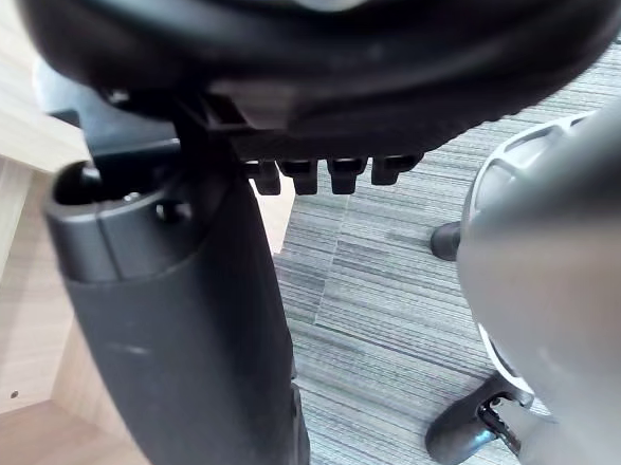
the spot at 516,271 depth from viewpoint ... 151 millimeters.
the spot at 137,41 distance from lens ... 43 millimeters.
closer to camera (the spot at 52,454 vs the spot at 109,275) ... The spot at 109,275.
the spot at 440,243 distance from viewpoint ... 544 millimeters.
the spot at 598,424 camera distance ... 125 millimeters.
the spot at 77,387 distance from lens ... 573 millimeters.
real distance the spot at 440,243 to the spot at 77,387 ... 709 millimeters.
